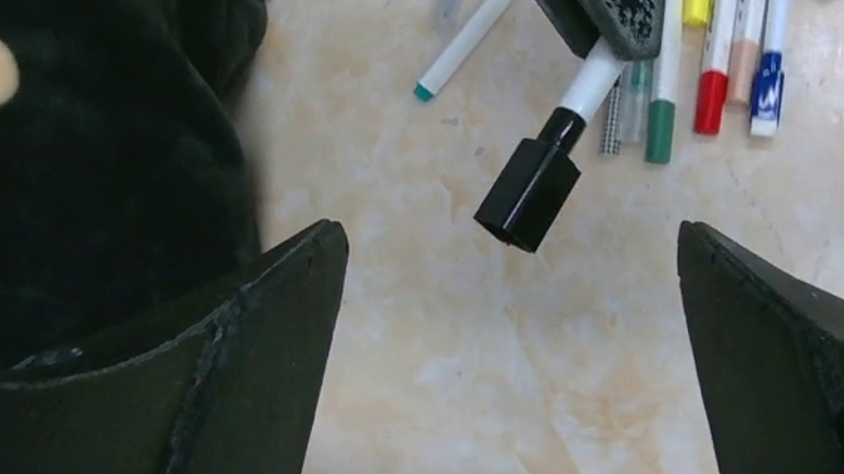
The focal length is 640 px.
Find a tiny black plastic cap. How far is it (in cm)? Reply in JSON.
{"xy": [528, 196], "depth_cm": 14.2}
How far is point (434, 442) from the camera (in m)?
0.33
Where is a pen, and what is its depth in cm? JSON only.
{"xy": [768, 85], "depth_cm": 29.9}
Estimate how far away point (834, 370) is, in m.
0.08
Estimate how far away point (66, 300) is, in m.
0.29
